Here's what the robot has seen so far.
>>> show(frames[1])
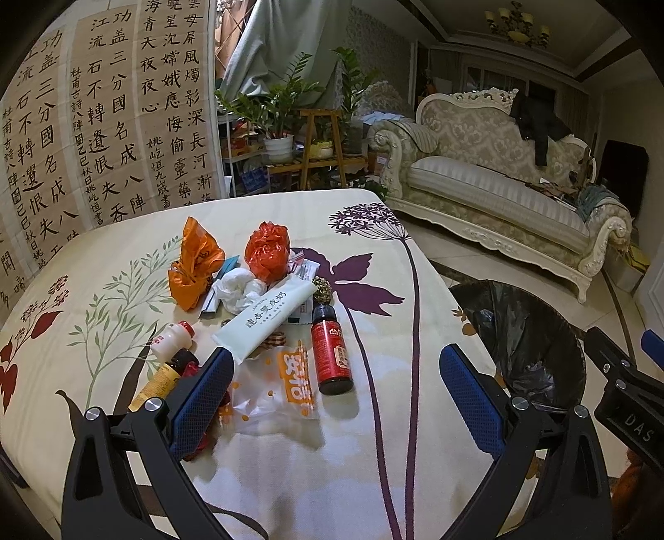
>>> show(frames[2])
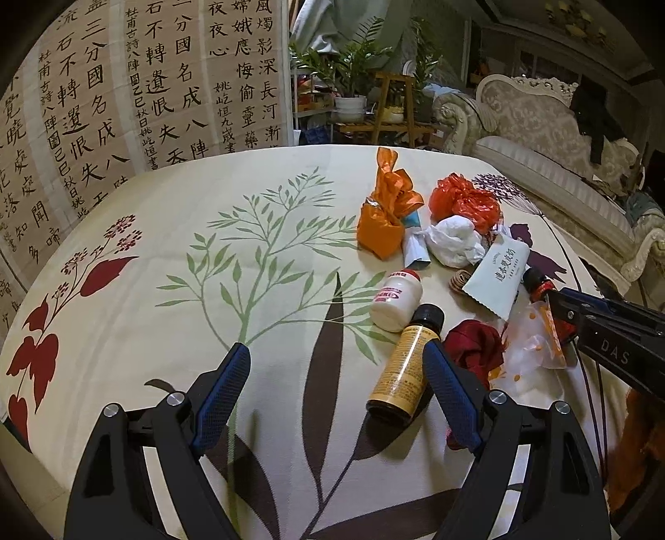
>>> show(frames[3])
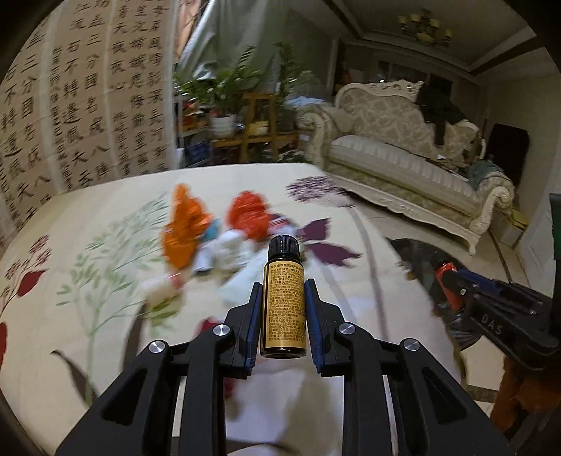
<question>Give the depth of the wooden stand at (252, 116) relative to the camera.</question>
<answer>1204 millimeters</answer>
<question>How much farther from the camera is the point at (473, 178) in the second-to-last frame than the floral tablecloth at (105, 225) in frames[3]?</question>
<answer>70 millimeters</answer>
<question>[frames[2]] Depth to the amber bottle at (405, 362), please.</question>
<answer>119 millimeters</answer>
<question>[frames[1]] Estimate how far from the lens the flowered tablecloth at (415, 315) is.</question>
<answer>223 millimeters</answer>
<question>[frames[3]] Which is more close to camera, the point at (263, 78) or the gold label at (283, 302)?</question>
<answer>the gold label at (283, 302)</answer>
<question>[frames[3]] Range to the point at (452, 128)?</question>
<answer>1383 millimeters</answer>
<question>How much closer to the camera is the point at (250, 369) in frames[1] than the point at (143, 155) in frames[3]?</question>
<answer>675 millimeters</answer>
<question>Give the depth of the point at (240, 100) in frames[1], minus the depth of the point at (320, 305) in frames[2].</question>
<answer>811 millimeters</answer>
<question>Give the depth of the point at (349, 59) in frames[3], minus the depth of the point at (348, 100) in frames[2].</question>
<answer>2839 millimeters</answer>
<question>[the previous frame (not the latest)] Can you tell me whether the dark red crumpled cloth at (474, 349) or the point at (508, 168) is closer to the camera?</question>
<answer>the dark red crumpled cloth at (474, 349)</answer>
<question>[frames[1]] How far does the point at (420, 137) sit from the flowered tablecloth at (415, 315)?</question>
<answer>1743 millimeters</answer>
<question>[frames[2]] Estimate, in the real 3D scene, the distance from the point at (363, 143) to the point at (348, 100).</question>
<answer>280 millimeters</answer>
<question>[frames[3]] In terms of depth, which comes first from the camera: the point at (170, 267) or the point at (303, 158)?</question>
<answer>the point at (170, 267)</answer>
